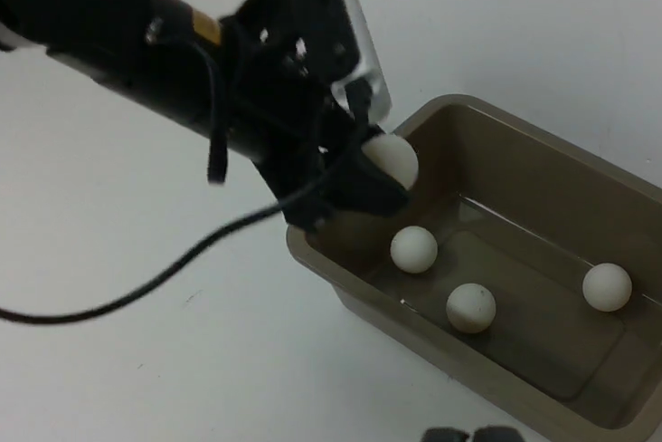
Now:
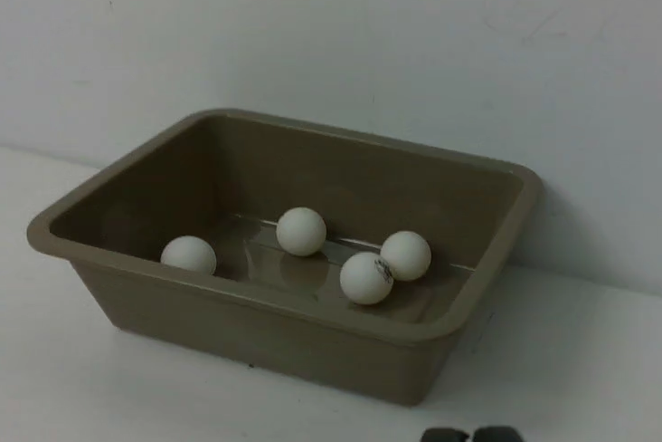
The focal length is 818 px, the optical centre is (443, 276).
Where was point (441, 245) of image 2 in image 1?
[642, 275]
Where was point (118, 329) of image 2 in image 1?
[346, 308]
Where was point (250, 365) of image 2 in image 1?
[451, 375]
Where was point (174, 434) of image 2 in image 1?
[382, 435]
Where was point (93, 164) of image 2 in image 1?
hidden
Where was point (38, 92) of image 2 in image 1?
hidden
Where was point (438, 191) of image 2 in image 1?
[654, 233]
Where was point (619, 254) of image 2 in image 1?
out of view
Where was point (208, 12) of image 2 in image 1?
[467, 12]
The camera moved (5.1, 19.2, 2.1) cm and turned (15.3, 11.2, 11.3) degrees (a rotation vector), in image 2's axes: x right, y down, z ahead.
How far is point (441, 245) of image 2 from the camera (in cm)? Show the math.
Same point in image 1: (642, 275)
Lens distortion: small
Corrected for the turn = (642, 275) rotated by (-15.3, -11.2, -11.3) degrees = (500, 471)
Parallax in y = 471 - 245 = 226 px
Pixels from centre = 471 - 276 = 195 px
Depth = (focal length × move down - pixels from centre × move ahead) / parallax = (818 × 19.2 - 195 × 2.1) / 226 = (15705.6 - 409.5) / 226 = 15296.1 / 226 = 67.7 cm
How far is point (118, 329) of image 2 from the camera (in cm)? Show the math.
Same point in image 1: (346, 308)
Lens distortion: small
Corrected for the turn = (346, 308) rotated by (-15.3, -11.2, -11.3) degrees = (200, 578)
Parallax in y = 578 - 329 = 249 px
Pixels from centre = 578 - 276 = 302 px
Depth = (focal length × move down - pixels from centre × move ahead) / parallax = (818 × 19.2 - 302 × 2.1) / 249 = (15705.6 - 634.2) / 249 = 15071.4 / 249 = 60.5 cm
